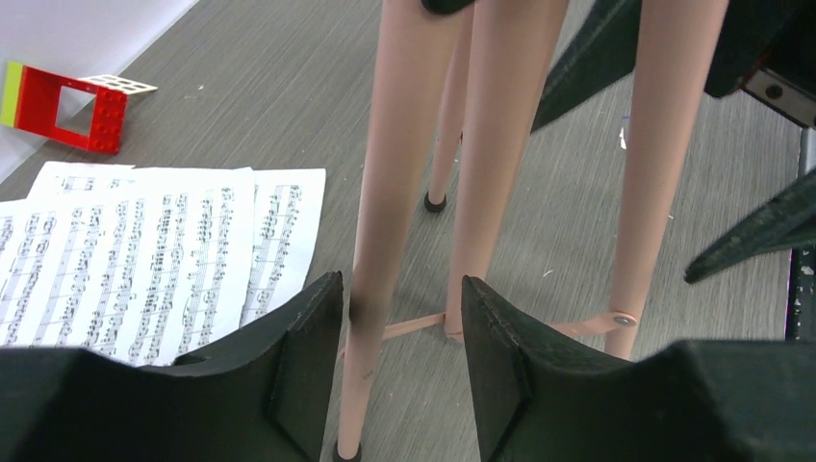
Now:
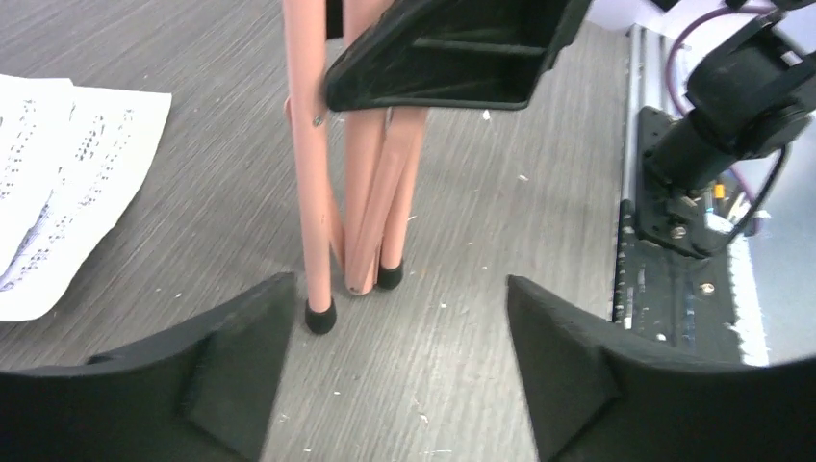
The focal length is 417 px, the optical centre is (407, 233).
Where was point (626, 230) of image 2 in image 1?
[804, 270]
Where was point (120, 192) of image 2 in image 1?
[298, 265]
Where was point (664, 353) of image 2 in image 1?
on the gripper
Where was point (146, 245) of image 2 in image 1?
hidden
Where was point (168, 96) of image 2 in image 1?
[322, 170]
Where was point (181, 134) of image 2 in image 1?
[336, 204]
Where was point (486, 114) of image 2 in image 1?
[623, 142]
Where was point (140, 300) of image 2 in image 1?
hidden
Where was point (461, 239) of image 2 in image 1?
[601, 292]
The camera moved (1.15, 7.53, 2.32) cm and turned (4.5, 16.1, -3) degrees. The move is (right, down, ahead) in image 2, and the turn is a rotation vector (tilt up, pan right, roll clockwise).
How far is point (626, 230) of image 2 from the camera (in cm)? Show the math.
Same point in image 1: (804, 270)
Lens distortion: small
Without the rotation = (804, 270) rotated by (-4.5, -16.1, 3) degrees = (624, 308)
Shift in y = 308 − 230 = 78 px
Pixels from centre = 308 − 233 = 75 px
Depth = (focal length × move down − pixels from centre × move ahead) / shift = (417 × 7.53 − 75 × 2.32) / 78 = (3140.01 − 174) / 78 = 2966.01 / 78 = 38.0 cm
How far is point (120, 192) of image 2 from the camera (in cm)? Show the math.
Same point in image 1: (298, 265)
Lens distortion: small
Without the rotation = (298, 265) rotated by (-4.5, -16.1, 3) degrees = (154, 295)
Shift in y = 295 − 192 = 103 px
Pixels from centre = 295 − 233 = 62 px
Depth = (focal length × move down − pixels from centre × move ahead) / shift = (417 × 7.53 − 62 × 2.32) / 103 = (3140.01 − 143.84) / 103 = 2996.17 / 103 = 29.1 cm
